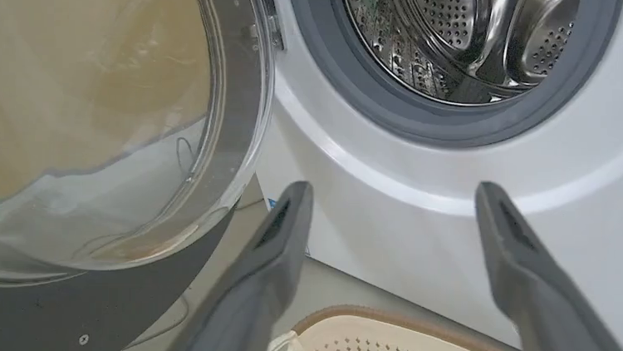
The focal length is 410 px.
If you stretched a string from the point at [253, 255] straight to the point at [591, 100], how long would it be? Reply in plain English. Roughly 34.4cm.
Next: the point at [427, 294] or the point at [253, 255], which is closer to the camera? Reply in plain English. Should be the point at [253, 255].
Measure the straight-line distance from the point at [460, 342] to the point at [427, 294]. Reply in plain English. Looks like 15.5cm.
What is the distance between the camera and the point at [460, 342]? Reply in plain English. Somewhere near 42.1cm.
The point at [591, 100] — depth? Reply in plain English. It's 31.2cm away.
